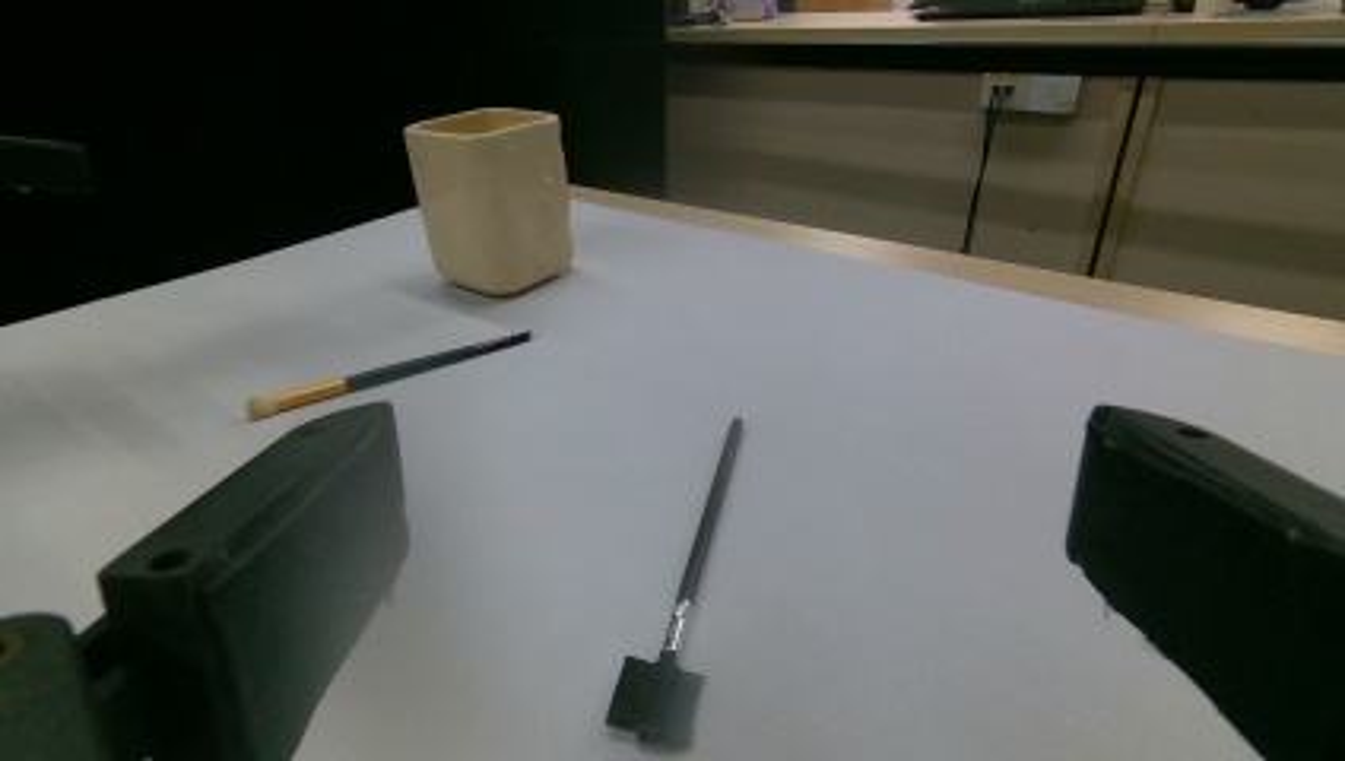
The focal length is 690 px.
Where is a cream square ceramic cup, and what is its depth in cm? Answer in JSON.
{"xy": [486, 156], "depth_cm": 42.2}
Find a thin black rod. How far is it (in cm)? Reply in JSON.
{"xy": [734, 426], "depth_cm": 32.0}
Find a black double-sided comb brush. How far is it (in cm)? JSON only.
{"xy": [651, 708], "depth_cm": 20.1}
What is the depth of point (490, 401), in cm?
35.9
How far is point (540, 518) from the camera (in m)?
0.279
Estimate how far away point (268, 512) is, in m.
0.064
